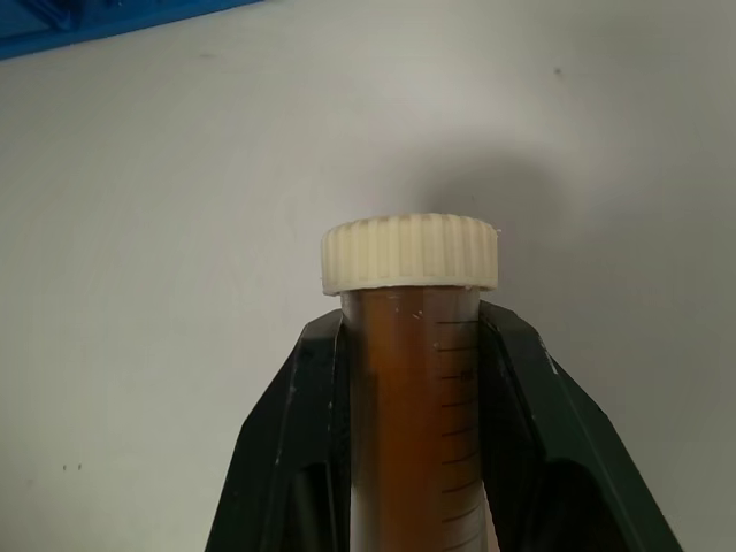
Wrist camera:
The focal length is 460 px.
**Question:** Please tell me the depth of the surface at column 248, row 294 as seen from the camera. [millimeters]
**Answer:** 138

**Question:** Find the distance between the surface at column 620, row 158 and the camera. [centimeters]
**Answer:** 11.4

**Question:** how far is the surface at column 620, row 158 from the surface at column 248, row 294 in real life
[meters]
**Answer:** 0.108

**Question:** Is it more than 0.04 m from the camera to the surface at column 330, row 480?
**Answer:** Yes.

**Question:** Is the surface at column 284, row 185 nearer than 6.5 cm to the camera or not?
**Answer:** No.

